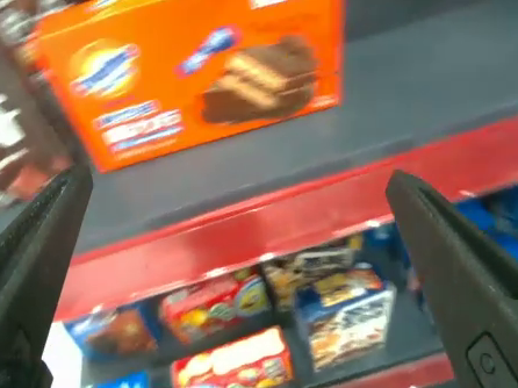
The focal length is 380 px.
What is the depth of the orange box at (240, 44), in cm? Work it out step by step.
Actual span ≈ 17.7 cm
Edge pixels: (59, 97), (342, 15)
Span in pixels = sqrt((342 - 59)^2 + (97 - 15)^2) = 295 px
Distance = focal length * actual span / span in pixels = 380 * 17.7 / 295 = 22.8 cm
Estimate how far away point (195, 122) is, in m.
0.262
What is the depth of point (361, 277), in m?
0.455
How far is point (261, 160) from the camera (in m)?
0.250
